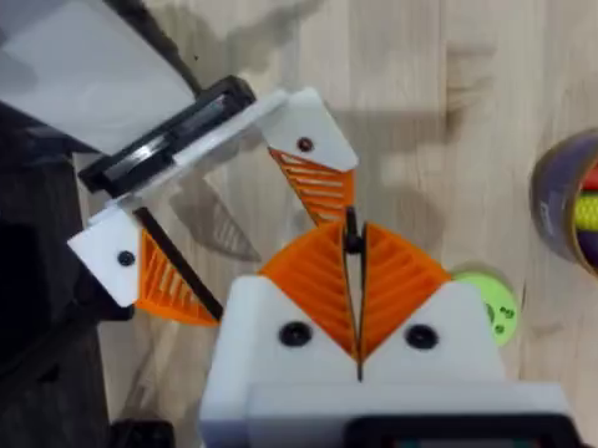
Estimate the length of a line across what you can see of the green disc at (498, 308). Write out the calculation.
Real span ≈ 7.7 cm
Endpoints: (473, 271), (513, 331)
Span in pixels = √((513 − 473)² + (331 − 271)²) = 72 px
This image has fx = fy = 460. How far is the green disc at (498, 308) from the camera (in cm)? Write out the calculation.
Depth = focal length × real span ÷ span in pixels = 460 × 7.7 ÷ 72 = 49.2 cm
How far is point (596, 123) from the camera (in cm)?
44.7
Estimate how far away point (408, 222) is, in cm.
46.2
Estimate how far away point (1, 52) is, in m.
0.16
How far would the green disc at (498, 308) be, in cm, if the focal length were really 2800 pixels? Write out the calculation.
Depth = focal length × real span ÷ span in pixels = 2800 × 7.7 ÷ 72 = 299.4 cm
